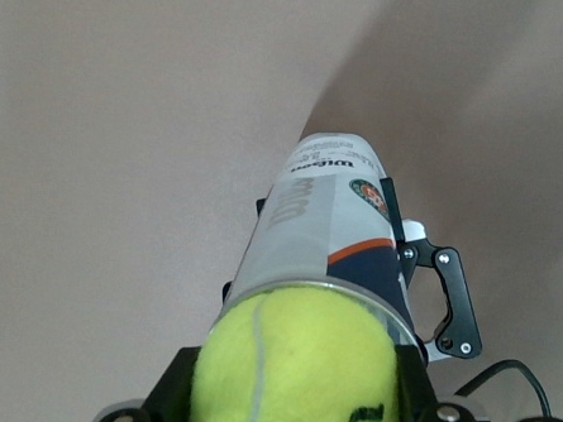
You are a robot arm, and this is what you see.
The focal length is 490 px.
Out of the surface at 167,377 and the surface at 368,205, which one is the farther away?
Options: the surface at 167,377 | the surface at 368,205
the surface at 368,205
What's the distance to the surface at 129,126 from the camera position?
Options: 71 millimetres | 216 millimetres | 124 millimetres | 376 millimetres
376 millimetres
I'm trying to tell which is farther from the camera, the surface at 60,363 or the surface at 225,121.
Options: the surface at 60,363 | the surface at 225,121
the surface at 60,363
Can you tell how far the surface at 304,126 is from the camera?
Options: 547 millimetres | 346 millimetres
346 millimetres
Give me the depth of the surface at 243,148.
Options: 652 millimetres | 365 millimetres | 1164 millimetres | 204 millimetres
365 millimetres
